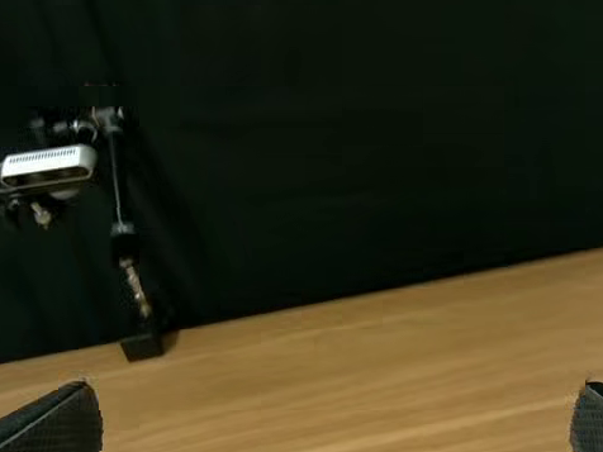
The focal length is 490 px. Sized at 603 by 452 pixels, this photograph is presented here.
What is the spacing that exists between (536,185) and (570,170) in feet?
0.18

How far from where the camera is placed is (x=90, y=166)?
18.92 inches

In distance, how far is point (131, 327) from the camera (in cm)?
62.6

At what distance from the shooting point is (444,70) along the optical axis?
644 mm

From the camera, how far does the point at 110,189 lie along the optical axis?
70.9 cm

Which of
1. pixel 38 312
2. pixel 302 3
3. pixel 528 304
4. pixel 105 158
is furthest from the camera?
pixel 38 312

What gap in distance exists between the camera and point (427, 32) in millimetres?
626

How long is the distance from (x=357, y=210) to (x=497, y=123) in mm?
231

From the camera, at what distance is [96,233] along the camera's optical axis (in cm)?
73.7

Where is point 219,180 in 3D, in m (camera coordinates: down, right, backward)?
(-0.064, -0.114, -0.707)

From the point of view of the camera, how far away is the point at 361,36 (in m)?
0.63

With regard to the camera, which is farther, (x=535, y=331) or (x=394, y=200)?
(x=394, y=200)

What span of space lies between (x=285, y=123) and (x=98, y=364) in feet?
1.29

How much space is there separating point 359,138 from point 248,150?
154mm

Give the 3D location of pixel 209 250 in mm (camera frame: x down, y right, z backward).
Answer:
(36, -136, -750)

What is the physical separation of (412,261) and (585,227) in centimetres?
27.4

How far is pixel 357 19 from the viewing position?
62.2 centimetres

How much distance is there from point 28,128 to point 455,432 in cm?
64.0

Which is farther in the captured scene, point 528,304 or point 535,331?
point 528,304

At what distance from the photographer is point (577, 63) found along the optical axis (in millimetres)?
638

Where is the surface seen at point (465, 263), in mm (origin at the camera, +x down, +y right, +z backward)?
(60, 257, -755)

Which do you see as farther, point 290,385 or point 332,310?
point 332,310

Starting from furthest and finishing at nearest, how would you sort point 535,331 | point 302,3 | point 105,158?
point 105,158 → point 302,3 → point 535,331
